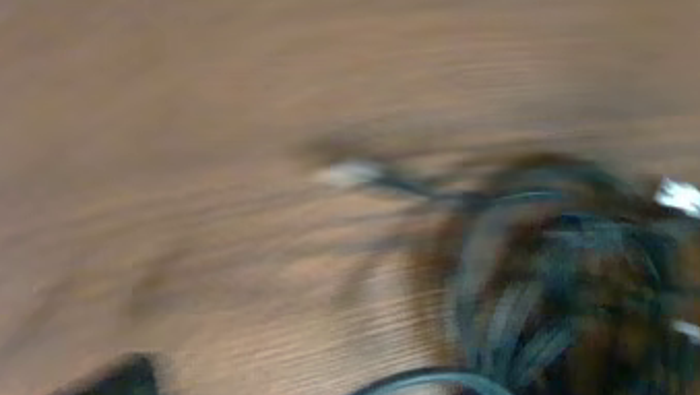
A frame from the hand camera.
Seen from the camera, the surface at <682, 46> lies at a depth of 27.1cm.
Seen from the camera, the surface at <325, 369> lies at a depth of 22.4cm.
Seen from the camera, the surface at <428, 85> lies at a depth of 23.7cm.
